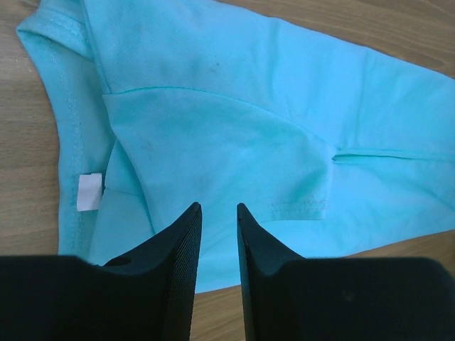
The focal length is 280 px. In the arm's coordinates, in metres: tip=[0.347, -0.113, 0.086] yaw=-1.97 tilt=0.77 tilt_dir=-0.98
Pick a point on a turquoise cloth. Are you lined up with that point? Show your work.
Turquoise cloth: pixel (220, 106)
Going straight down, the gripper lands at: (180, 181)
Offset right in the image ≈ 0.025 m
Offset up in the image ≈ 0.053 m
Image right, in the arm's axes = (cos(yaw), sin(yaw)) = (cos(-1.97), sin(-1.97)) = (-0.389, -0.921)
Image up, in the arm's axes = (-sin(yaw), cos(yaw)) = (0.921, -0.389)
Move = offset right × image right + offset up × image up = 0.025 × (-0.389, -0.921) + 0.053 × (0.921, -0.389) = (0.039, -0.044) m
Goal = tip + move = (0.347, -0.113) + (0.039, -0.044) = (0.386, -0.157) m
Distance to move = √(0.039² + (-0.044)²) = 0.059 m
Lined up (within 0.02 m)? 0.059 ≥ 0.02, so no
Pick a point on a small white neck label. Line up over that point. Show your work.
Small white neck label: pixel (90, 184)
Going straight down, the gripper lands at: (180, 181)
Offset right in the image ≈ -0.059 m
Offset up in the image ≈ 0.007 m
Image right, in the arm's axes = (cos(yaw), sin(yaw)) = (cos(-1.97), sin(-1.97)) = (-0.389, -0.921)
Image up, in the arm's axes = (-sin(yaw), cos(yaw)) = (0.921, -0.389)
Move = offset right × image right + offset up × image up = -0.059 × (-0.389, -0.921) + 0.007 × (0.921, -0.389) = (0.029, 0.052) m
Goal = tip + move = (0.347, -0.113) + (0.029, 0.052) = (0.376, -0.061) m
Distance to move = √(0.029² + 0.052²) = 0.060 m
Lined up before the move (within 0.02 m)? 0.060 ≥ 0.02, so no
